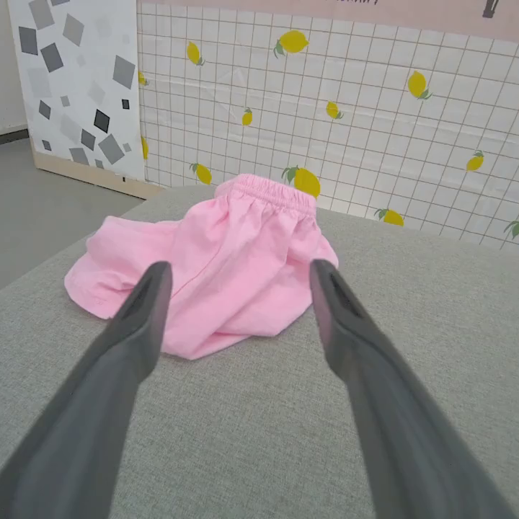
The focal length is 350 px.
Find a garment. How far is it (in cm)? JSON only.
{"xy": [230, 252], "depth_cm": 25.9}
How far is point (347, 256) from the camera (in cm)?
39.0
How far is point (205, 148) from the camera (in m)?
1.10
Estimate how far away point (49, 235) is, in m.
1.10
